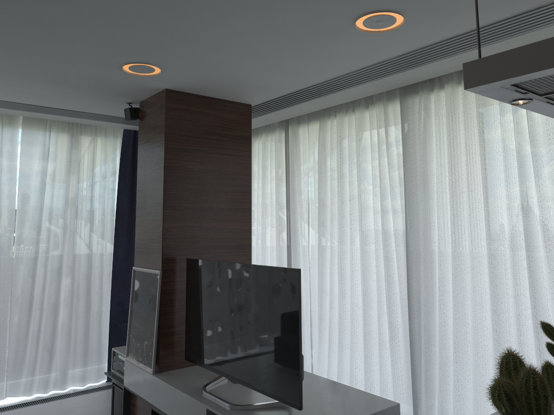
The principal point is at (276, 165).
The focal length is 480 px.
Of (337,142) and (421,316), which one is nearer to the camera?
(421,316)

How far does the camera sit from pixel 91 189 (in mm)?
4784

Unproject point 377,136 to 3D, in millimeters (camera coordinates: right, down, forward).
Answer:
(807, -225, 3844)

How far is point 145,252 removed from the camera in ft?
12.0

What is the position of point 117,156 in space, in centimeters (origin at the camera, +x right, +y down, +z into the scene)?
(-169, -8, 506)

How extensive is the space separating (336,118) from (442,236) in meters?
1.42

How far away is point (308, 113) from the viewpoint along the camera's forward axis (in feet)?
15.1

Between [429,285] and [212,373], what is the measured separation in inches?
64.4

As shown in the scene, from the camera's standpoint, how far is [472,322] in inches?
123

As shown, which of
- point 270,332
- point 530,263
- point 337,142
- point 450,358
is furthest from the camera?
point 337,142

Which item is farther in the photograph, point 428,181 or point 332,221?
point 332,221

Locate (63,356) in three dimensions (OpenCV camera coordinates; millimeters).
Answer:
(-2014, 1809, 4498)

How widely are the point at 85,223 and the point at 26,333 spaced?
43.3 inches

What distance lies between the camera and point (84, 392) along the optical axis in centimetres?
442

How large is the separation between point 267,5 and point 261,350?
186cm

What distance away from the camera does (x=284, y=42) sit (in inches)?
107

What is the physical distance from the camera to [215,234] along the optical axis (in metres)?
3.73

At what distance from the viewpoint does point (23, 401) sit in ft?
13.8

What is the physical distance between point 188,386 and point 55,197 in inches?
98.7

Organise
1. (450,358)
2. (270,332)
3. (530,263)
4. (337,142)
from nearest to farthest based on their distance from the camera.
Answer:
1. (270,332)
2. (530,263)
3. (450,358)
4. (337,142)

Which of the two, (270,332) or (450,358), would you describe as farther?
(450,358)

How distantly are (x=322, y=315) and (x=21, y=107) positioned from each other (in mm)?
3170

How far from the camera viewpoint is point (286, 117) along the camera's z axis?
15.0 ft
